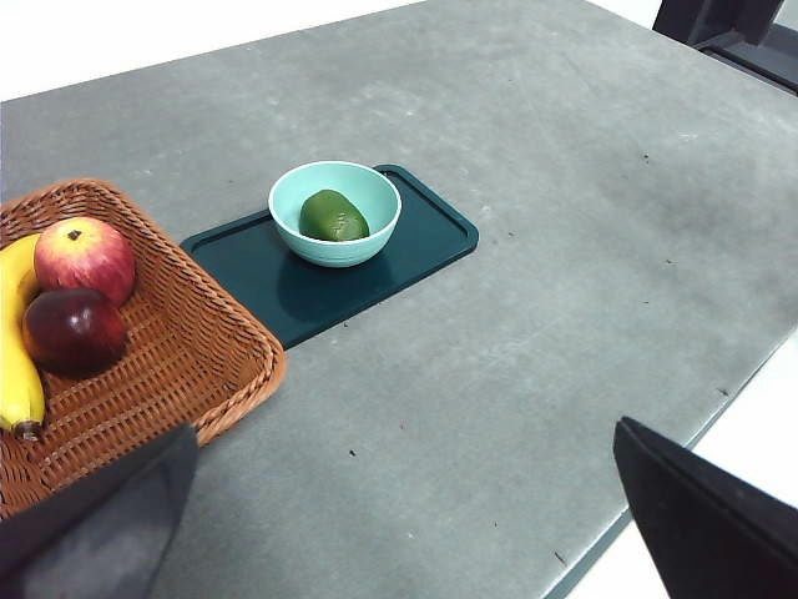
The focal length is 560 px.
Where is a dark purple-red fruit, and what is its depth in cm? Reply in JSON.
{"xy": [74, 330], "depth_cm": 39.4}
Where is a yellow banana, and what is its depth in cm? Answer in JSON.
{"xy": [19, 362], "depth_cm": 39.4}
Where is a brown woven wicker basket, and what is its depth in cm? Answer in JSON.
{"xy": [188, 362], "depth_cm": 44.7}
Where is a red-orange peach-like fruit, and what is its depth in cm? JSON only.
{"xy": [82, 258], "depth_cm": 42.6}
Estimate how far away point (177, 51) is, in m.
0.795
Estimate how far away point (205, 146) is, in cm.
66.4
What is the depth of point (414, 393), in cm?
45.9
